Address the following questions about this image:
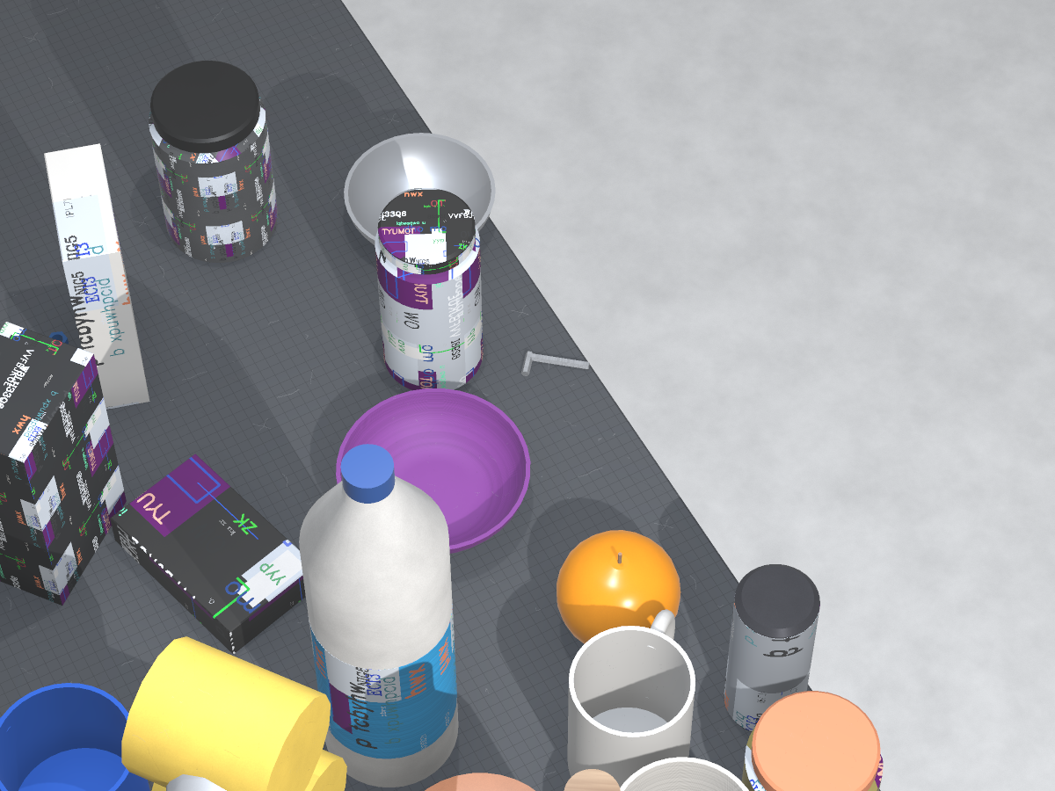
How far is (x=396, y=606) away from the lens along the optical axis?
1.666 m

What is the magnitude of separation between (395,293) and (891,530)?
102.5 cm

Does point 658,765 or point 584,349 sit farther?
point 584,349

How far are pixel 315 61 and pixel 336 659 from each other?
0.632m

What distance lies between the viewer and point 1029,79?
3165 millimetres

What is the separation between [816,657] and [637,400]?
1.124 ft

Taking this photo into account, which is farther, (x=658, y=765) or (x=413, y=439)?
(x=413, y=439)

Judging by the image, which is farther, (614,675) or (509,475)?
(509,475)

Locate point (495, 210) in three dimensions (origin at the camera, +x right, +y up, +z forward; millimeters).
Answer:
(-34, 198, 3063)

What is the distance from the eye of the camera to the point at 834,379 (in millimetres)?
2936

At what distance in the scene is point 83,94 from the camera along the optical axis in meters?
2.185

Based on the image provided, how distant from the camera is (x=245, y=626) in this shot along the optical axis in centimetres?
189.3

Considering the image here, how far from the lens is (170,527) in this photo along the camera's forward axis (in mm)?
1927

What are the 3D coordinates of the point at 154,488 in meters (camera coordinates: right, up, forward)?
(-0.253, -0.063, 1.946)

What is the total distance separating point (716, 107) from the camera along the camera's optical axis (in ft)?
10.313

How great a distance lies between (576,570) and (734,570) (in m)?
0.959

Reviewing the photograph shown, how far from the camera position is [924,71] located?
317.2cm
